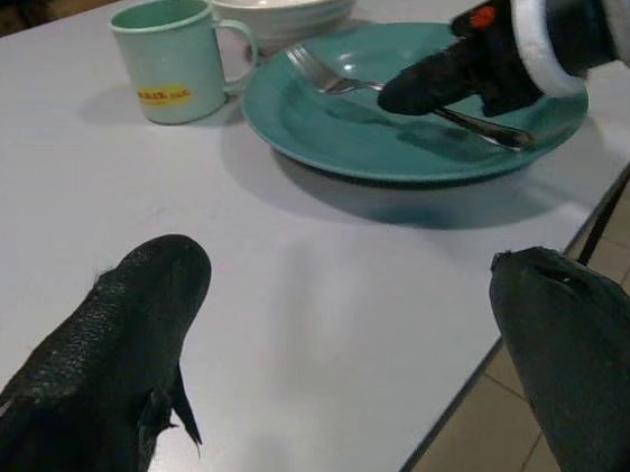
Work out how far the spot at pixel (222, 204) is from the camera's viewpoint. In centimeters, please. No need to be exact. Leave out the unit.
29
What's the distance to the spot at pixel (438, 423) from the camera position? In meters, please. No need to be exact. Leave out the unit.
0.19
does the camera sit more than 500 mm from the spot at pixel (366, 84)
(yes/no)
No.
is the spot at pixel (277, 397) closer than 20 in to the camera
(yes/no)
Yes.
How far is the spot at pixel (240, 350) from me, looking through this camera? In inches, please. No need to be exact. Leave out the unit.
8
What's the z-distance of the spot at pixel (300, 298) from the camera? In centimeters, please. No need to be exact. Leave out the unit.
23
